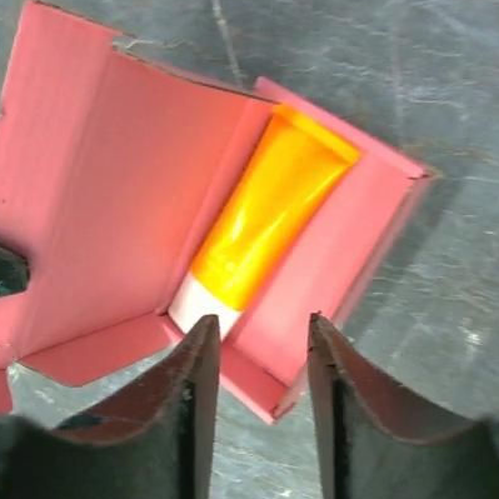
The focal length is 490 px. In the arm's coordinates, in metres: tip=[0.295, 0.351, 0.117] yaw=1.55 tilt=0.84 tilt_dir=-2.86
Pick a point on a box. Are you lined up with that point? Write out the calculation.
Box: pixel (118, 153)
Going straight down, the gripper lands at: (316, 292)
Gap right in the image ≈ -0.046 m
Gap up in the image ≈ 0.053 m
Image right, in the arm's axes = (cos(yaw), sin(yaw)) = (cos(1.55), sin(1.55)) = (0.021, 1.000)
Image up, in the arm's axes = (-sin(yaw), cos(yaw)) = (-1.000, 0.021)
Move = gap right × image right + gap up × image up = -0.046 × (0.021, 1.000) + 0.053 × (-1.000, 0.021) = (-0.054, -0.045) m
Goal = tip + move = (0.295, 0.351) + (-0.054, -0.045) = (0.241, 0.306) m
Length of the move = √((-0.054)² + (-0.045)²) = 0.070 m
Lined up (within 0.02 m)? 0.070 ≥ 0.02, so no
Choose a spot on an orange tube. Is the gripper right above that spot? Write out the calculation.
Orange tube: pixel (299, 163)
Going straight down, the gripper lands at: (316, 292)
Gap right in the image ≈ -0.004 m
Gap up in the image ≈ 0.056 m
Image right, in the arm's axes = (cos(yaw), sin(yaw)) = (cos(1.55), sin(1.55)) = (0.021, 1.000)
Image up, in the arm's axes = (-sin(yaw), cos(yaw)) = (-1.000, 0.021)
Move = gap right × image right + gap up × image up = -0.004 × (0.021, 1.000) + 0.056 × (-1.000, 0.021) = (-0.056, -0.003) m
Goal = tip + move = (0.295, 0.351) + (-0.056, -0.003) = (0.239, 0.348) m
Length of the move = √((-0.056)² + (-0.003)²) = 0.056 m
Lined up (within 0.02 m)? 0.056 ≥ 0.02, so no
